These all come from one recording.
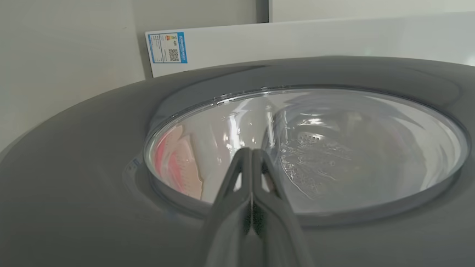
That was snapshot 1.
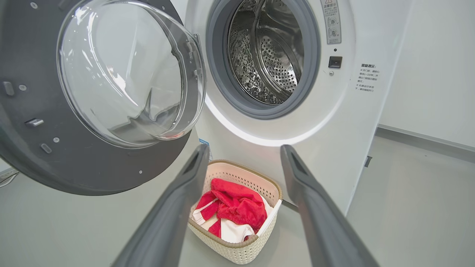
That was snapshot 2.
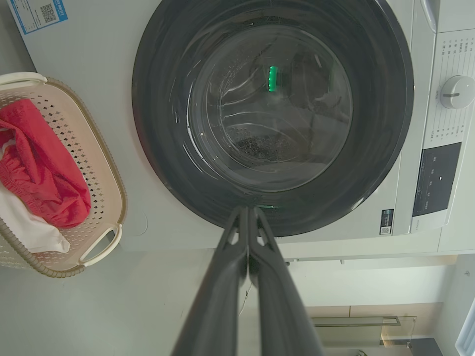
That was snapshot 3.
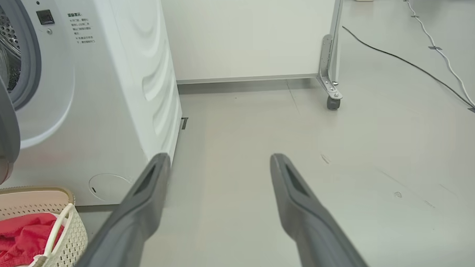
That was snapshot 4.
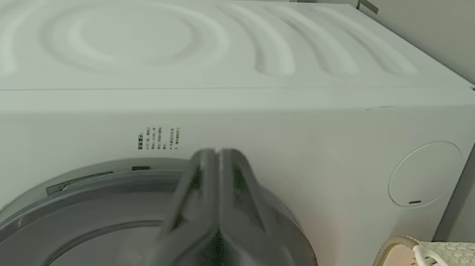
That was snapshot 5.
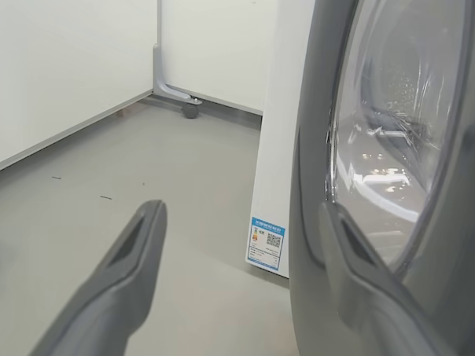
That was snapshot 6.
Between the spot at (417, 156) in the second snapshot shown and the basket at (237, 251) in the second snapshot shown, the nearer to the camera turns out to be the basket at (237, 251) in the second snapshot shown.
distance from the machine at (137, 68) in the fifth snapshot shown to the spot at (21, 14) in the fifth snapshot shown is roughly 0.241 m
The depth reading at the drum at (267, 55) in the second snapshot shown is 0.773 m.
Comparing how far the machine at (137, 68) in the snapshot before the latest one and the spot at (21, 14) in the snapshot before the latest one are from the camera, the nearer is the machine at (137, 68) in the snapshot before the latest one.
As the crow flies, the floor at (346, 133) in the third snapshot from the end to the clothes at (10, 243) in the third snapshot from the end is 0.944 m.
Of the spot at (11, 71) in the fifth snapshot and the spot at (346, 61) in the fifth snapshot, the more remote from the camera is the spot at (346, 61) in the fifth snapshot.
